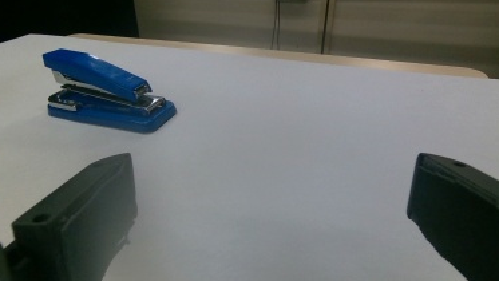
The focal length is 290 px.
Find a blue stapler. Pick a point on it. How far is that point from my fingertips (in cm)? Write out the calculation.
Where the fingertips would meet: at (267, 161), depth: about 11.2 cm
Blue stapler: at (103, 98), depth: about 27.8 cm
Ahead = object depth - fingertip depth = 27.8 - 11.2 = 16.6 cm
Right of the fingertips: about -14.4 cm
Down from the fingertips: about -5.0 cm
Distance = sqrt(ahead^2 + right^2 + down^2) = sqrt(16.6^2 + (-14.4)^2 + (-5.0)^2) = 22.5 cm
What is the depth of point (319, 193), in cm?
19.6
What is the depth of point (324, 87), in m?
0.332
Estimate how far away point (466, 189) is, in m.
0.071
